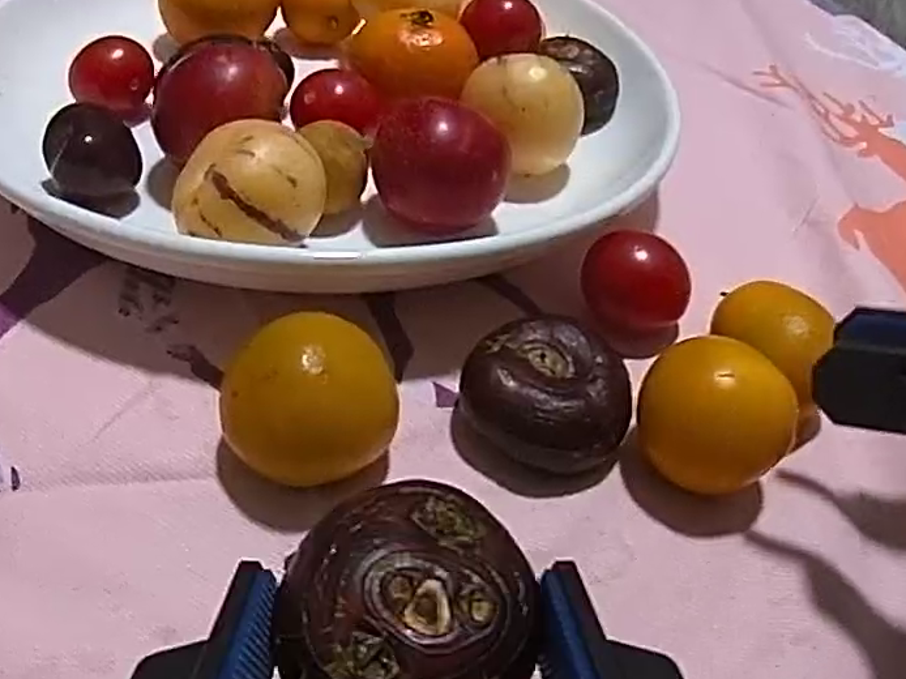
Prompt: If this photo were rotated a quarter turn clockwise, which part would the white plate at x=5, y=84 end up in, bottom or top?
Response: Top

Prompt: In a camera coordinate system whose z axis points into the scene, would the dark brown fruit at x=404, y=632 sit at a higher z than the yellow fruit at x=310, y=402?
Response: No

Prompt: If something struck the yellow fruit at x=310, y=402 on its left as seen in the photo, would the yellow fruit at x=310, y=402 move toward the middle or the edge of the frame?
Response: The middle

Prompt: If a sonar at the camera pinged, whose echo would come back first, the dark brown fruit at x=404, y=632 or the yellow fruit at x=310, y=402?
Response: The dark brown fruit

